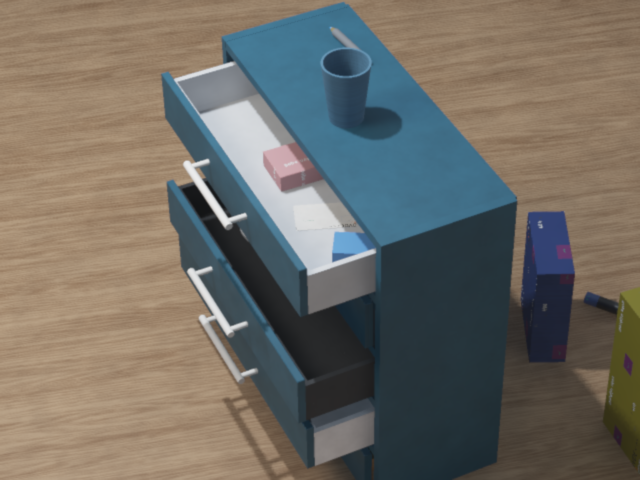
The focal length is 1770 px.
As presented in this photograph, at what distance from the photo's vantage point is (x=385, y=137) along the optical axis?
2500 millimetres

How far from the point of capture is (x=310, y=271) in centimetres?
234.3

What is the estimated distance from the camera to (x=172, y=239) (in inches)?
123.86

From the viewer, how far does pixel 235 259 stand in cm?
277.0

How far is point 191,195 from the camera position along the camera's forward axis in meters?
2.81

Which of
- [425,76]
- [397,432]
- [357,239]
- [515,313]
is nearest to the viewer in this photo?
[357,239]

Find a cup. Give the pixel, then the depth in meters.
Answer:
(346, 85), 2.454 meters

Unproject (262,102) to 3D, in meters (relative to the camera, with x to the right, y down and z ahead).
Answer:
(-0.088, -0.211, 2.729)

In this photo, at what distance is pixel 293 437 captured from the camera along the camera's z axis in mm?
2604

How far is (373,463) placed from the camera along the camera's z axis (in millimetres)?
2652

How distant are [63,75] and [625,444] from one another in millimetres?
1402

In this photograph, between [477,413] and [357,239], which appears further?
[477,413]

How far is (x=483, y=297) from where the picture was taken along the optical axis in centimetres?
248.7

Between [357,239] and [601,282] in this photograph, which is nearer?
[357,239]

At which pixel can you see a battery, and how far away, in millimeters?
[601, 302], 2984 millimeters

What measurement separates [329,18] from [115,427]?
2.387 feet

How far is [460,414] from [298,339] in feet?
0.87

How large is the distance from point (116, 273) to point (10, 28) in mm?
794

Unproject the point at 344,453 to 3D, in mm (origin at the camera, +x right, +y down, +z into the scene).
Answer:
(36, 314, 2606)
